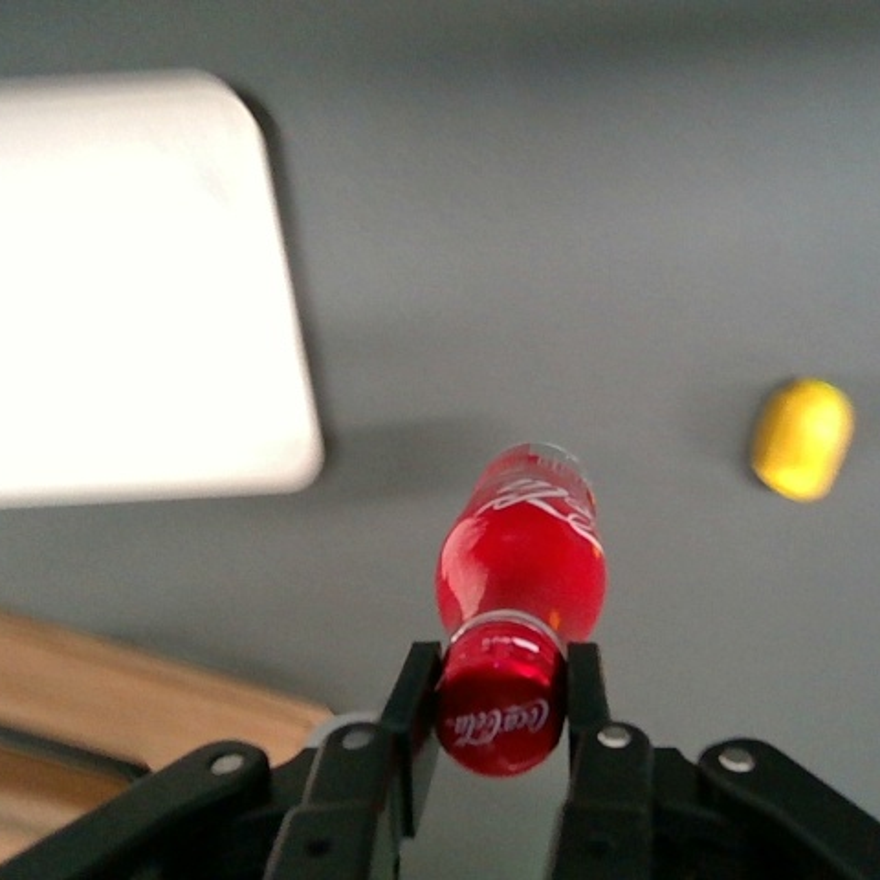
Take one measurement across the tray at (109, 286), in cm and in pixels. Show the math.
Actual size ≈ 28.3 cm
Edges: (113, 75), (135, 500)
Size in the image = √((135 − 113)² + (500 − 75)²) = 426 px
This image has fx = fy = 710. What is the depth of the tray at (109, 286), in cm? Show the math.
Depth = focal length × actual size ÷ size in the image = 710 × 28.3 ÷ 426 = 47.2 cm
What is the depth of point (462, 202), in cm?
44.0
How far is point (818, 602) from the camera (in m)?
0.55
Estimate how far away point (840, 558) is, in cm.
53.4
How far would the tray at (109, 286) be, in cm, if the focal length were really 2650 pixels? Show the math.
Depth = focal length × actual size ÷ size in the image = 2650 × 28.3 ÷ 426 = 176.0 cm
